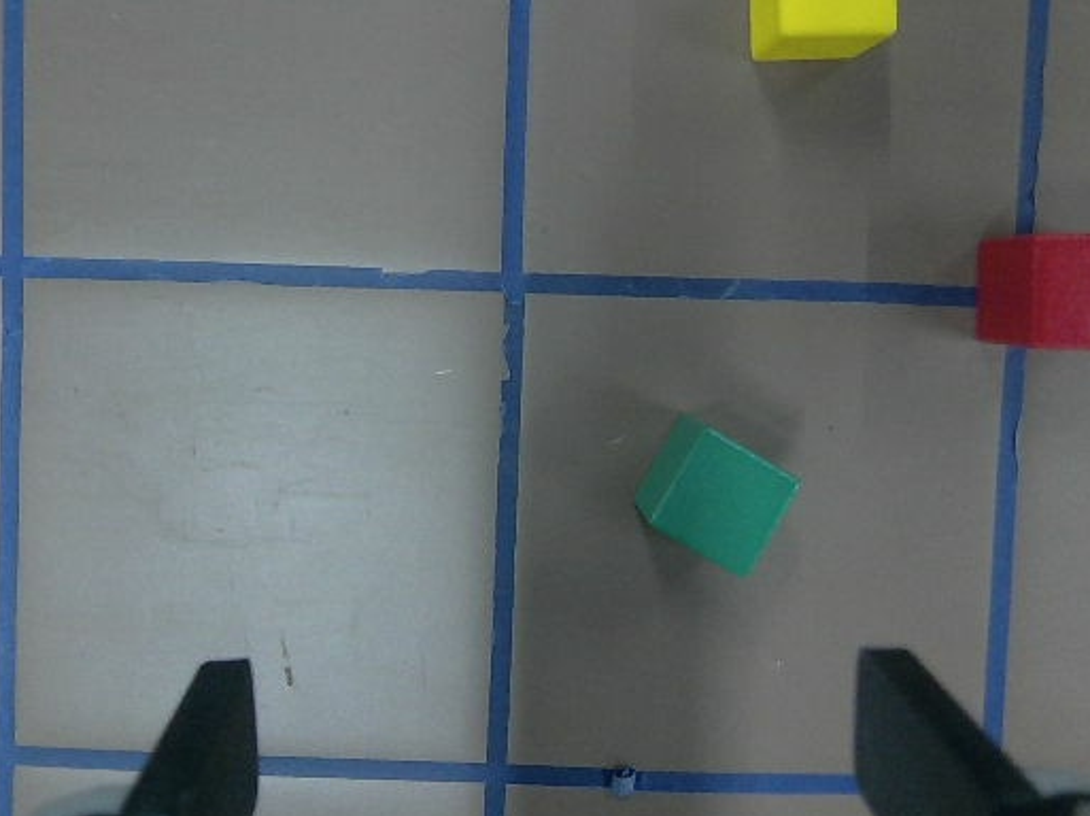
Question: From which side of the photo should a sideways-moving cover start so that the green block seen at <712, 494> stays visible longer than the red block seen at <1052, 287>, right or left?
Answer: right

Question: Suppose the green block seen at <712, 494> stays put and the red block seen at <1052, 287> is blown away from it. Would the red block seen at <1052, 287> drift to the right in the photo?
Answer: yes

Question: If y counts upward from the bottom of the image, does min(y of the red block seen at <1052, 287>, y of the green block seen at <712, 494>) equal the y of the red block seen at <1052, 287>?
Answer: no

